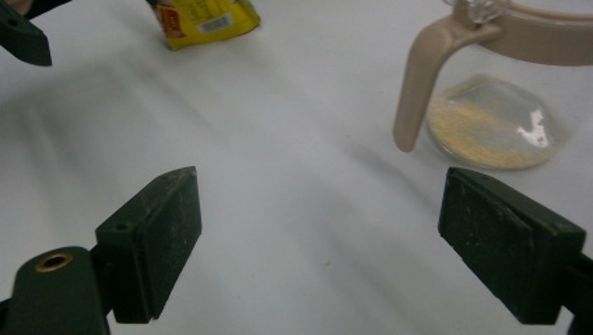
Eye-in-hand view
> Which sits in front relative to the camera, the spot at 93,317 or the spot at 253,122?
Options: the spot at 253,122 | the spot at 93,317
the spot at 93,317
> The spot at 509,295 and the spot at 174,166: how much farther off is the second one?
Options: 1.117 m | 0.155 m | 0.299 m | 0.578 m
0.155 m
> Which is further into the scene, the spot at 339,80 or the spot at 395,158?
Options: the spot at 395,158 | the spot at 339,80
the spot at 339,80
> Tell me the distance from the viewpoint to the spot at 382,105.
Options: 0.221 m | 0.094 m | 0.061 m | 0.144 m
0.221 m
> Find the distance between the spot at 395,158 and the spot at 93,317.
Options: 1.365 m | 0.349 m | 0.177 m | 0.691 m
0.177 m
